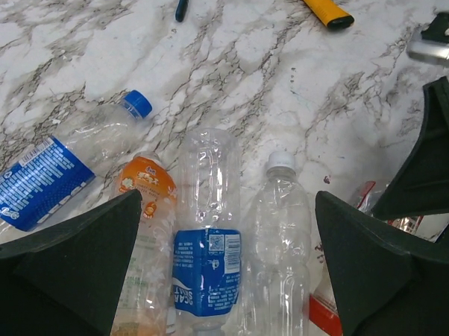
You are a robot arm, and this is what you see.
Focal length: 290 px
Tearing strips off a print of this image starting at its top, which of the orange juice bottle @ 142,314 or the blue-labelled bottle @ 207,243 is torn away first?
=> The blue-labelled bottle.
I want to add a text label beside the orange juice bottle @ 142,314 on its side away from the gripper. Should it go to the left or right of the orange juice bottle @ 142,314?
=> Left.
